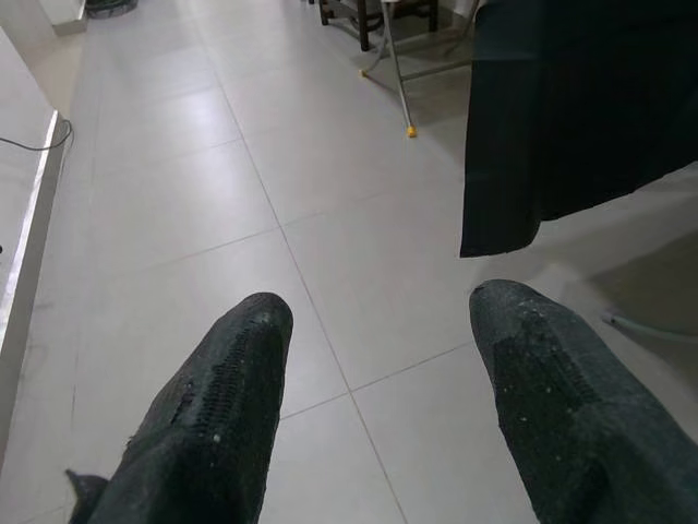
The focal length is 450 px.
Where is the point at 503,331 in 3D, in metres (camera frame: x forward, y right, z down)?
(0.082, 0.027, 0.013)

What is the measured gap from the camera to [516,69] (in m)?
0.62

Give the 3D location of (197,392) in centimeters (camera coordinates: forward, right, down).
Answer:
(6.7, -2.3, 2.0)

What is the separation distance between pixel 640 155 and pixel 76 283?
1332 millimetres

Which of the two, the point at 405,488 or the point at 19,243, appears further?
the point at 19,243

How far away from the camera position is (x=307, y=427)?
2.816ft

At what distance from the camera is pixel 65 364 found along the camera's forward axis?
1.00m

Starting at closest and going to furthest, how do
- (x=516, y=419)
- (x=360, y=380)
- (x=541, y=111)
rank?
(x=516, y=419) → (x=541, y=111) → (x=360, y=380)

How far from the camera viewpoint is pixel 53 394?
95.1 centimetres

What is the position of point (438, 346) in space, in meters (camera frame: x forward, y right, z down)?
(0.937, 0.179, 0.179)

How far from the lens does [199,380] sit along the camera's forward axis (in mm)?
68

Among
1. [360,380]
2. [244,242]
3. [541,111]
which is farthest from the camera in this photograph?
[244,242]

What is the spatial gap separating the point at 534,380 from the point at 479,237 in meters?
0.83

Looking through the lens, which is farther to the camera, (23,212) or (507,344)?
(23,212)

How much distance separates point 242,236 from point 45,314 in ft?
1.70

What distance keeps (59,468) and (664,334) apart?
45.66 inches

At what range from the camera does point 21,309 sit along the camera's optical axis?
1073 mm

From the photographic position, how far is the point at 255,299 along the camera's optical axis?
0.10m

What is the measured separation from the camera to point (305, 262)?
1138mm

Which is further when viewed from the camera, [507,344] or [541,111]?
[541,111]

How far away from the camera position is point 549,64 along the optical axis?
0.61 meters

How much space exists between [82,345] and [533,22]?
3.601 feet

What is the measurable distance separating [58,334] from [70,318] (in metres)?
0.05
